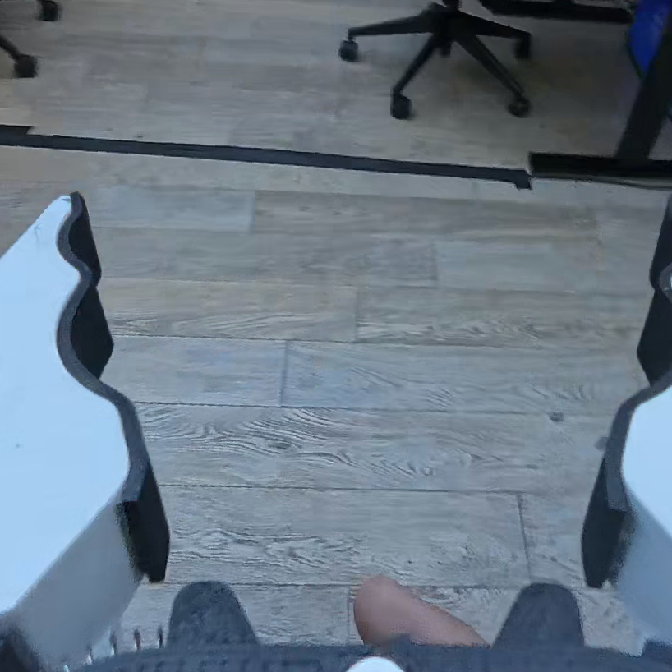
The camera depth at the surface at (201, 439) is 1.32m.
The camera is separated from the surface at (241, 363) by 1.43m.
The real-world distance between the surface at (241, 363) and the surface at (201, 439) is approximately 0.19m.
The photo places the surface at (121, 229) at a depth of 1.67m.
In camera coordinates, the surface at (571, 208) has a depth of 1.75m.
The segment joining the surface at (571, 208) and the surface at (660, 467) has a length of 1.83m.
